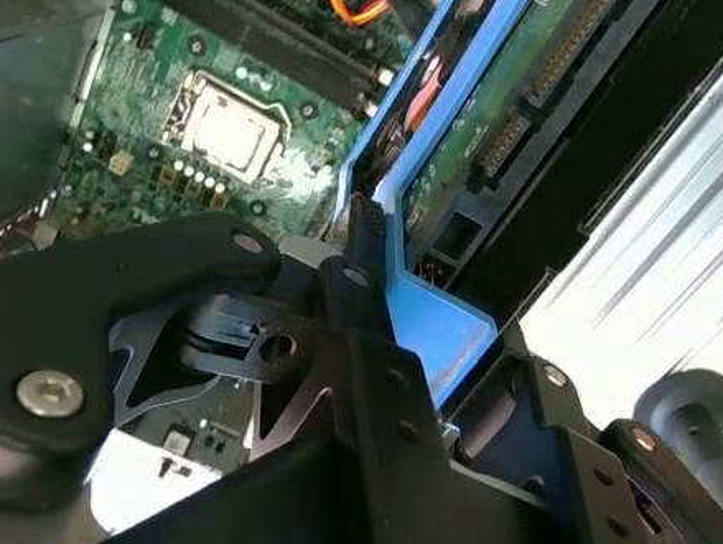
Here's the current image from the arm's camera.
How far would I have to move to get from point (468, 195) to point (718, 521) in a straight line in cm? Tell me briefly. My estimate is 7.4 cm.
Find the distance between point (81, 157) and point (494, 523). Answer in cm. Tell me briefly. Around 42.0 cm.
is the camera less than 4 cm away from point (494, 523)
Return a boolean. false
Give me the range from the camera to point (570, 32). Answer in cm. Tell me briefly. Depth: 12.0 cm.
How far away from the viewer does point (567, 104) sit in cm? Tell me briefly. Close to 12.4 cm.
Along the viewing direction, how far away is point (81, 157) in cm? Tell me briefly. Its depth is about 43.4 cm.
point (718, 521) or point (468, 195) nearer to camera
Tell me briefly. Pretty sure it's point (718, 521).
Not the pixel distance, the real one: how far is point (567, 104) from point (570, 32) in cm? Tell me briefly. I get 1.3 cm.
